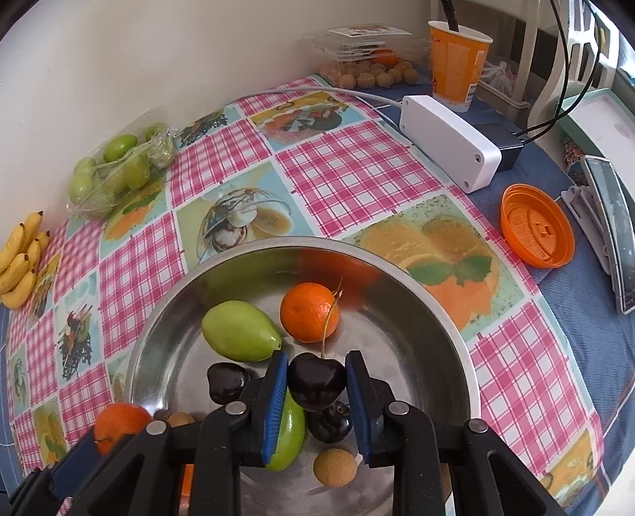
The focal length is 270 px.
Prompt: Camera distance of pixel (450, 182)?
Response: Somewhere near 22.4 cm.

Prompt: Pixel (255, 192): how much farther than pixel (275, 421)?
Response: 17.4 cm, approximately.

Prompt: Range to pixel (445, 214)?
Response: It's about 20.8 cm away.

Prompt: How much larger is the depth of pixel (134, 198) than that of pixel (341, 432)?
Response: 16.8 cm.

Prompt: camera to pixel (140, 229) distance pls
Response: 25.6 cm.

